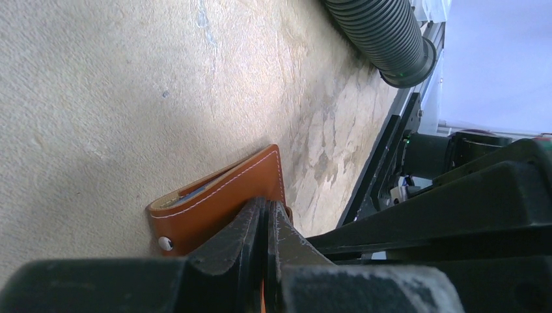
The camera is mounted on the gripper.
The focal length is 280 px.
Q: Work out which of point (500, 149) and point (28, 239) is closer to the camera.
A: Of point (500, 149) and point (28, 239), the one in front from the camera's view is point (28, 239).
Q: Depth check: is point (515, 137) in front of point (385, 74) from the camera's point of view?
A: No
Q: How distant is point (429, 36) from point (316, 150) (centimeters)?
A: Going straight from point (316, 150) to point (429, 36) covers 38.6cm.
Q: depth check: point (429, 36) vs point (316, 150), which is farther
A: Comparing point (429, 36) with point (316, 150), the object at greater depth is point (429, 36).
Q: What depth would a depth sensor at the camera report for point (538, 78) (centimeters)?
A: The depth of point (538, 78) is 51.4cm.
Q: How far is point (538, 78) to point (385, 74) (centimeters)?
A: distance from point (538, 78) to point (385, 74) is roughly 44.7cm
